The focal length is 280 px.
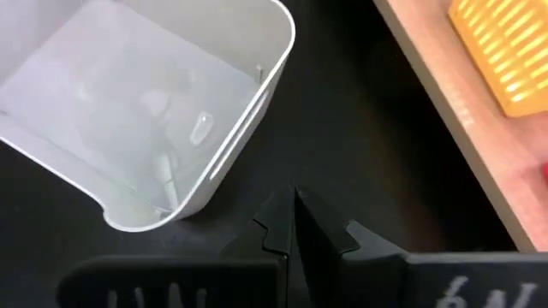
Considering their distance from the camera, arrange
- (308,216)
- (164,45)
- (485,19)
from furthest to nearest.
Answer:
(164,45) → (485,19) → (308,216)

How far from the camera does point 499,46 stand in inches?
6.70

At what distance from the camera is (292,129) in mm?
215

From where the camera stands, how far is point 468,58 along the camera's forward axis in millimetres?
196

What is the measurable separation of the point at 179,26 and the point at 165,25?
16 millimetres

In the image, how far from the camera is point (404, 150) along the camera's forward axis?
21.7cm

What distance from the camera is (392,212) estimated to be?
20.2 centimetres

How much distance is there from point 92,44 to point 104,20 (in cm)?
2.4

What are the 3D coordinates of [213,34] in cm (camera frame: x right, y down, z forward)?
(-4.5, -9.0, 20.8)

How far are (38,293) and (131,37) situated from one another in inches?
7.64

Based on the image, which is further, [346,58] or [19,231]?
[346,58]

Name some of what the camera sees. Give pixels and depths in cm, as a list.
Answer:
- shelf [445,95]: 18.9 cm

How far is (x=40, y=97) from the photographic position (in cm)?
20.9

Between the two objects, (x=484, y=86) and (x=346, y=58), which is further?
(x=346, y=58)

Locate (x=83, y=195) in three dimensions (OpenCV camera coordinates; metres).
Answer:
(-0.132, 0.028, 0.191)

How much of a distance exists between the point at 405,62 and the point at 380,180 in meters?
0.11

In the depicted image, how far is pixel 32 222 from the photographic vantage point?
0.18 m

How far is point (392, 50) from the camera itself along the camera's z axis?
0.793 feet
